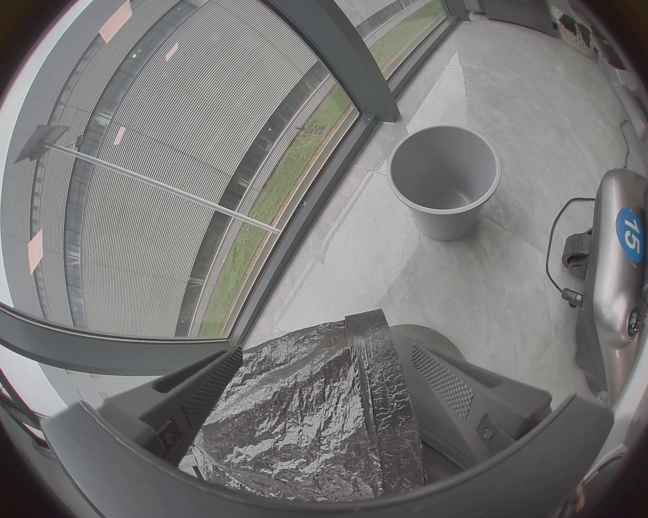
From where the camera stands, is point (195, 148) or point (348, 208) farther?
point (348, 208)

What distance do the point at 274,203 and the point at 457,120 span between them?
2.664ft

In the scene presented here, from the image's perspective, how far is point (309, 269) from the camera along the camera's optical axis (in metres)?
0.714

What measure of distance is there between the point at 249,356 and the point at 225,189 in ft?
1.876

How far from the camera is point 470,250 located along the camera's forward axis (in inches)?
16.24

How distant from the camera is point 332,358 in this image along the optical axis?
4.17 inches

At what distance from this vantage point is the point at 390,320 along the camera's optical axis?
501 millimetres

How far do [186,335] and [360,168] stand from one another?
3.456ft

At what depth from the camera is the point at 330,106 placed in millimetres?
599

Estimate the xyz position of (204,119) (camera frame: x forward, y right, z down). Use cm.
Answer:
(37.2, -34.8, -40.4)

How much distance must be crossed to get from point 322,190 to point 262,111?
0.372 meters

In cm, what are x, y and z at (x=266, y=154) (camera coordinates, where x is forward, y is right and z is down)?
(56.0, -20.5, -37.1)

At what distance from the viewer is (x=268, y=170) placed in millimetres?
595

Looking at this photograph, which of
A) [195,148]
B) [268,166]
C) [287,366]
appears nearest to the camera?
[287,366]

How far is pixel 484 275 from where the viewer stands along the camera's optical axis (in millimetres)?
378

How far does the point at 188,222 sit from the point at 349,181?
0.615 meters

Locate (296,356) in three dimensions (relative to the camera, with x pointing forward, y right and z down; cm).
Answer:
(11.7, -2.0, 7.0)

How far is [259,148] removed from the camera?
535mm

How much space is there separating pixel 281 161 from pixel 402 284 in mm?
603

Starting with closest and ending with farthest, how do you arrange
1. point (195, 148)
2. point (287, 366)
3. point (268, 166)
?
point (287, 366) < point (195, 148) < point (268, 166)

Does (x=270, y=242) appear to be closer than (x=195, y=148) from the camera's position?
No

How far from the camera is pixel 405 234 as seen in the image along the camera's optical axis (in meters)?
0.535

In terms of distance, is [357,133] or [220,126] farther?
[357,133]
